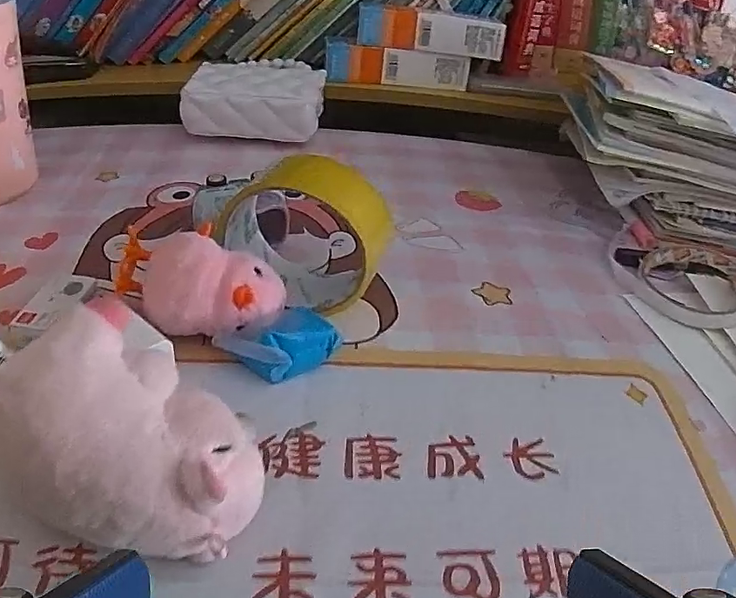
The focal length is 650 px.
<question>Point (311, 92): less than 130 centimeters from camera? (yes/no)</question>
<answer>yes</answer>
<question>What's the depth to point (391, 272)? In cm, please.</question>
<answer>about 41.3 centimeters</answer>
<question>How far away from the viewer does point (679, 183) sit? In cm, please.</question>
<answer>about 46.7 centimeters</answer>
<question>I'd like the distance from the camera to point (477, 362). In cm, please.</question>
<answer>about 34.6 centimeters</answer>
